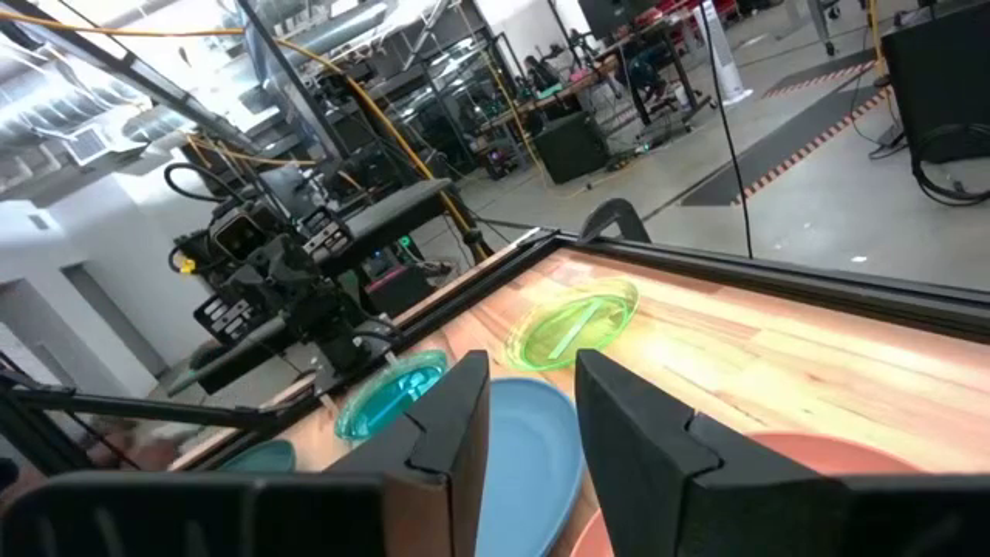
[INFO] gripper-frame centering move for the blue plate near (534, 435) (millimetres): right: 23 / down: 198
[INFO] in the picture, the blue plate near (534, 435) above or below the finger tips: below
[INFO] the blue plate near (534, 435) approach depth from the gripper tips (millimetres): 232
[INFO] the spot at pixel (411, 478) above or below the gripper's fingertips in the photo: below
